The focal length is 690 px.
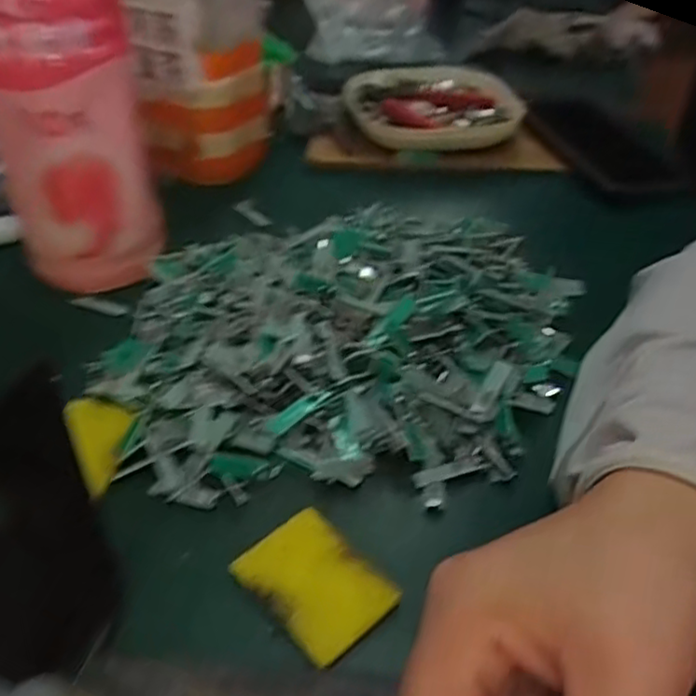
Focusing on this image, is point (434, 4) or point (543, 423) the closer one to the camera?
point (543, 423)

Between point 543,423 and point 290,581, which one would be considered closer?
point 290,581

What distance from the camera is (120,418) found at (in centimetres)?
32.7

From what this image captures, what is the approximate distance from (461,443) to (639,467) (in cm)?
11.7

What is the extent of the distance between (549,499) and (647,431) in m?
0.087

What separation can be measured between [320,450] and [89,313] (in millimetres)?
174

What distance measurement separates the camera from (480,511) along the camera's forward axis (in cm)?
30.4

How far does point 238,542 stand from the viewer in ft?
0.935

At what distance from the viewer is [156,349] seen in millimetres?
357

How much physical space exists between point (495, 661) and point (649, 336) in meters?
0.163

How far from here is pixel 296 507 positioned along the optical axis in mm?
299

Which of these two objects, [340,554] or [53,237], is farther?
[53,237]

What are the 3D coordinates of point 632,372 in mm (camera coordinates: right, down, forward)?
(112, 10, 273)

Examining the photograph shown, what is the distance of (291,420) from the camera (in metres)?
0.325

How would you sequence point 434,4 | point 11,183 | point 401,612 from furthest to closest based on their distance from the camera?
point 434,4 > point 11,183 > point 401,612

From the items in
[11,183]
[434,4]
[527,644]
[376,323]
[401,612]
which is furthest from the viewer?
[434,4]

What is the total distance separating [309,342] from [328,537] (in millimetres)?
91

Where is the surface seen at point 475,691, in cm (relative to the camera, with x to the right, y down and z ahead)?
(3.1, 8.5, 17.0)

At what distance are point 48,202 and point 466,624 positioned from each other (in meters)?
0.316

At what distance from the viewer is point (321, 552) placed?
280 mm

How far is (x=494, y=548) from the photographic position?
0.201 metres

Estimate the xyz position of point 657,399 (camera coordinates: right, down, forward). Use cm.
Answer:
(10.7, 1.8, 23.8)

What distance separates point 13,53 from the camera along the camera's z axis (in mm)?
322
